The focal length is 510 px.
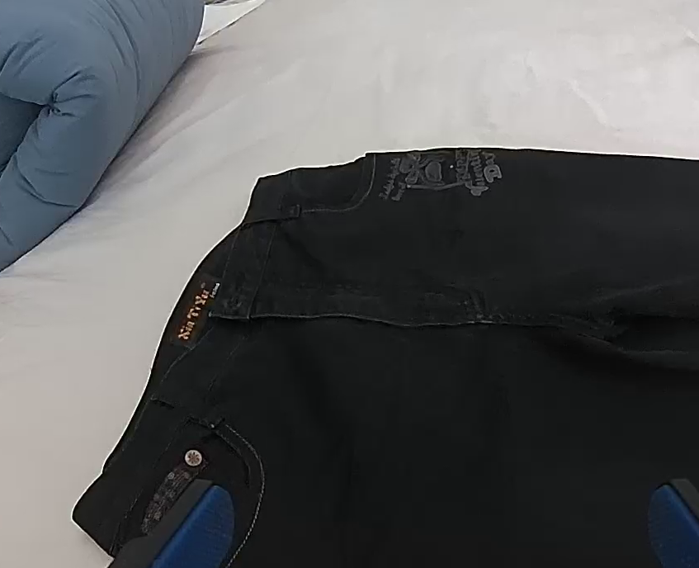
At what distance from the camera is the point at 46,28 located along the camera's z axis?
443 millimetres

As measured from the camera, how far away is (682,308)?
25.4 cm

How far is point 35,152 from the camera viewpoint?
483 millimetres

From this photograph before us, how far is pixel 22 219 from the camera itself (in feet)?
1.662

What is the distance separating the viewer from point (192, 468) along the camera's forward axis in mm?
254

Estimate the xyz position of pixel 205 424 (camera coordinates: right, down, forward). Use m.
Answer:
(-0.083, 0.077, 0.273)

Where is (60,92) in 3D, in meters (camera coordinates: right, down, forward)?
(-0.328, -0.215, 0.471)

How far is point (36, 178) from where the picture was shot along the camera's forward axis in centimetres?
49.2

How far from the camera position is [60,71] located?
18.39 inches

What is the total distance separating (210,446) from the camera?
0.263m

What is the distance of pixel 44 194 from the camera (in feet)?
1.664
